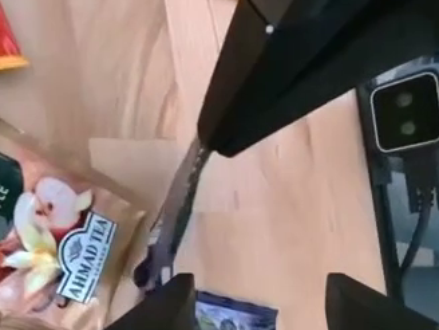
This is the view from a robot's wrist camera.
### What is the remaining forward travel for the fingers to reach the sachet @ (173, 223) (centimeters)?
About 1.8 centimeters.

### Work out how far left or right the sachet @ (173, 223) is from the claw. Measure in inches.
About 1.0 inches left.

